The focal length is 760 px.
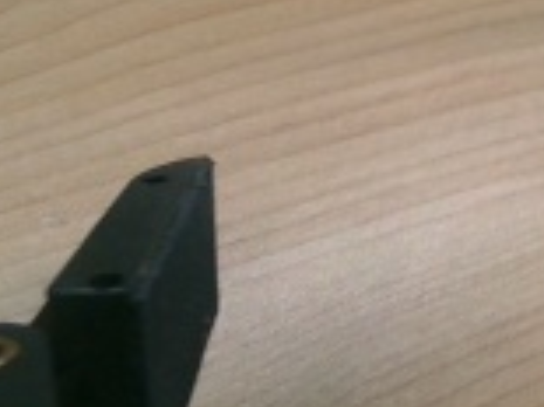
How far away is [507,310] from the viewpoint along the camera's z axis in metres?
0.143

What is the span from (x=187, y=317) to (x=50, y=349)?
0.020 m

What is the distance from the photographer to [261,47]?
0.571 ft

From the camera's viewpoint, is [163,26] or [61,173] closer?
[61,173]

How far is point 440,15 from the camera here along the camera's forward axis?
18.8 cm

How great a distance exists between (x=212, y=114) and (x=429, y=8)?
67 mm

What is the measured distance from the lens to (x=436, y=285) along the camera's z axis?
0.475ft

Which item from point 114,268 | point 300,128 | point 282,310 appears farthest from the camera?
point 300,128

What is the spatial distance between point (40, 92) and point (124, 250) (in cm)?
9.3

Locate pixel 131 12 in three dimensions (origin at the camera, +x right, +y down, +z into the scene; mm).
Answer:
(-32, -44, 176)

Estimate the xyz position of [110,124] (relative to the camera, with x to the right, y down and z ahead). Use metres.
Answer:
(-0.032, -0.016, 0.157)

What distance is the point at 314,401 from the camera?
0.426 ft

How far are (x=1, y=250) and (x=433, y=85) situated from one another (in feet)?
0.324

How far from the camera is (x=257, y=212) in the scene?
14.9 centimetres

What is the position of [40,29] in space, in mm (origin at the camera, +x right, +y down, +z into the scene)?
(-50, -38, 169)

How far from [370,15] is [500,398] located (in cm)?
9.7

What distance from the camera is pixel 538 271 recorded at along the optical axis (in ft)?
0.489

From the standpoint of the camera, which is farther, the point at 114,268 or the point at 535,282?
the point at 535,282

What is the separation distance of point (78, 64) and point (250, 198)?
0.160 feet

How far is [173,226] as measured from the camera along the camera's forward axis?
83mm

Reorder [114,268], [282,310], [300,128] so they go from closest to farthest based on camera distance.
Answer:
1. [114,268]
2. [282,310]
3. [300,128]

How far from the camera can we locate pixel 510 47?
18.6 cm
